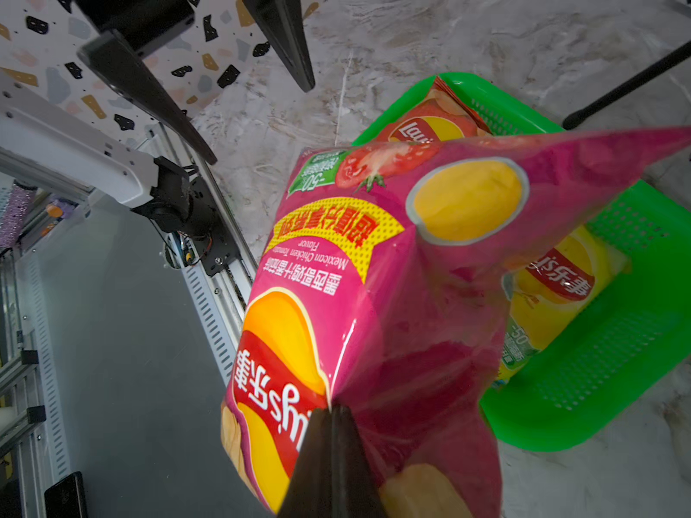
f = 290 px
Question: How far away from the viewer does the point at [542, 183] sit?
A: 4.8 cm
B: 2.6 cm
C: 8.9 cm
Answer: C: 8.9 cm

Question: The point at [86, 176] vs the point at [1, 223]: is the first one nearer the camera?
A: Yes
B: No
Answer: A: Yes

Question: Nearer to camera: the point at [666, 92], or the point at [20, 418]?
A: the point at [666, 92]
B: the point at [20, 418]
Answer: A: the point at [666, 92]

